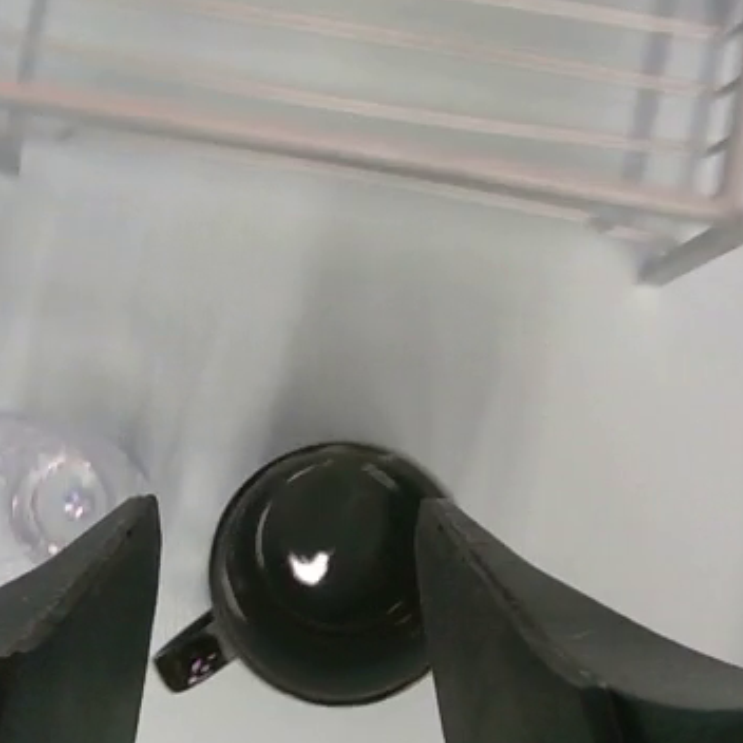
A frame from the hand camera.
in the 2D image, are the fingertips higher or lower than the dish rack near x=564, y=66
Lower.
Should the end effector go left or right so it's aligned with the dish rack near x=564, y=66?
Right.
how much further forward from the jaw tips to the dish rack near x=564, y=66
0.267m.
